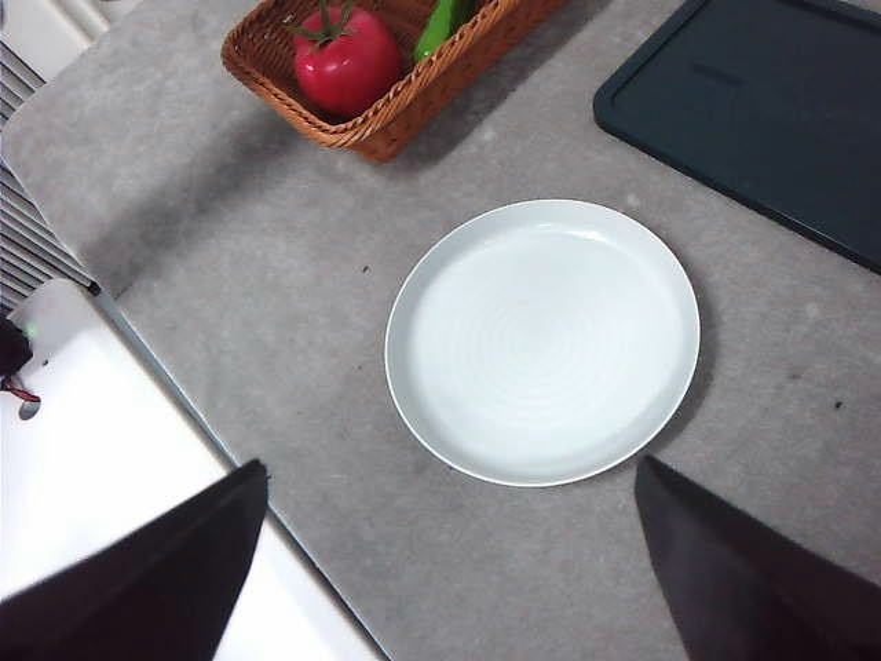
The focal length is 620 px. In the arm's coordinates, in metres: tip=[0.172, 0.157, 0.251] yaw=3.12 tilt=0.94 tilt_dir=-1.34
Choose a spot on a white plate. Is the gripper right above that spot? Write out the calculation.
White plate: pixel (543, 336)
Where the gripper would land: (592, 609)
Gap right in the image ≈ -0.011 m
Gap up in the image ≈ 0.151 m
Image right, in the arm's axes = (cos(yaw), sin(yaw)) = (cos(3.12), sin(3.12)) = (-1.000, 0.022)
Image up, in the arm's axes = (-sin(yaw), cos(yaw)) = (-0.022, -1.000)
Move = gap right × image right + gap up × image up = -0.011 × (-1.000, 0.022) + 0.151 × (-0.022, -1.000) = (0.008, -0.151) m
New position = tip + move = (0.172, 0.157) + (0.008, -0.151) = (0.180, 0.006) m
Length of the move = √(0.008² + (-0.151)²) = 0.151 m
Lined up (within 0.02 m)? 0.151 ≥ 0.02, so no
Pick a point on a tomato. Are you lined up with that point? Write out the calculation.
Tomato: pixel (347, 61)
Where the gripper would land: (592, 609)
Gap right in the image ≈ -0.126 m
Gap up in the image ≈ 0.354 m
Image right, in the arm's axes = (cos(yaw), sin(yaw)) = (cos(3.12), sin(3.12)) = (-1.000, 0.022)
Image up, in the arm's axes = (-sin(yaw), cos(yaw)) = (-0.022, -1.000)
Move = gap right × image right + gap up × image up = -0.126 × (-1.000, 0.022) + 0.354 × (-0.022, -1.000) = (0.118, -0.357) m
New position = tip + move = (0.172, 0.157) + (0.118, -0.357) = (0.290, -0.200) m
Length of the move = √(0.118² + (-0.357)²) = 0.376 m
Lined up (within 0.02 m)? 0.376 ≥ 0.02, so no
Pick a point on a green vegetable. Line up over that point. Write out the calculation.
Green vegetable: pixel (438, 28)
Where the gripper would land: (592, 609)
Gap right in the image ≈ -0.065 m
Gap up in the image ≈ 0.395 m
Image right, in the arm's axes = (cos(yaw), sin(yaw)) = (cos(3.12), sin(3.12)) = (-1.000, 0.022)
Image up, in the arm's axes = (-sin(yaw), cos(yaw)) = (-0.022, -1.000)
Move = gap right × image right + gap up × image up = -0.065 × (-1.000, 0.022) + 0.395 × (-0.022, -1.000) = (0.056, -0.396) m
New position = tip + move = (0.172, 0.157) + (0.056, -0.396) = (0.228, -0.239) m
Length of the move = √(0.056² + (-0.396)²) = 0.400 m
Already lined up (within 0.02 m)? 0.400 ≥ 0.02, so no
